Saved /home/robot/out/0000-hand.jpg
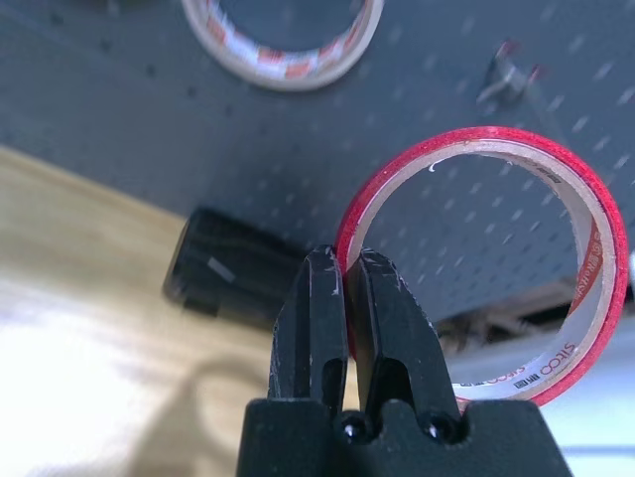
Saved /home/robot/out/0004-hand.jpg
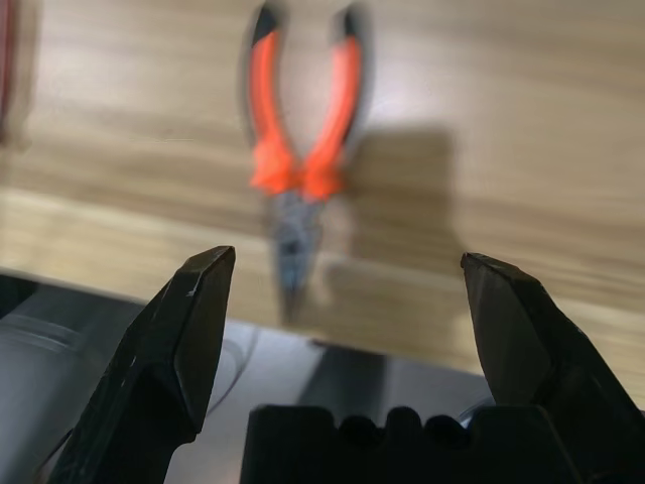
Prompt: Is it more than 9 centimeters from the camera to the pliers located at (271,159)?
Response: Yes.

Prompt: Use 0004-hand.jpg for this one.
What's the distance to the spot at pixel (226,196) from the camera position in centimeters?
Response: Around 22.3 centimeters.

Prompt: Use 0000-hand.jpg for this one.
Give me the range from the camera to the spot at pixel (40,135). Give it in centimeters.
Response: Around 28.2 centimeters.

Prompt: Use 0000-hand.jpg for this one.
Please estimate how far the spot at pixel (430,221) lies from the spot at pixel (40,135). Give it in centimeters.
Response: Around 30.4 centimeters.

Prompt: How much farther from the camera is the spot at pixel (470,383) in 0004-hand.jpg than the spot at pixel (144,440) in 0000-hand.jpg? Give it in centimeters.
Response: 57.3 centimeters.

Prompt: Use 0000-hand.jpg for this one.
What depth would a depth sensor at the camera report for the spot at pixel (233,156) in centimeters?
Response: Around 28.4 centimeters.

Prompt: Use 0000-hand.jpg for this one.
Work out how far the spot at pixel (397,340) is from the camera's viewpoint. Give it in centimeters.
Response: Around 8.7 centimeters.

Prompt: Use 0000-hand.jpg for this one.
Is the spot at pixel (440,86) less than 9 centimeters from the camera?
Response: No.

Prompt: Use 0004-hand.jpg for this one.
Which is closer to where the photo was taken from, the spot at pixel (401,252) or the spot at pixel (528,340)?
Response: The spot at pixel (528,340).

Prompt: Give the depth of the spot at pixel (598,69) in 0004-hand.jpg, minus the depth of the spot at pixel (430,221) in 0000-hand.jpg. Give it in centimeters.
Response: -14.1 centimeters.

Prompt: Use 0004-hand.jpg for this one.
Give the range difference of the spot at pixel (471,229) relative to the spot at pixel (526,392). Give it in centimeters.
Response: Around 12.1 centimeters.

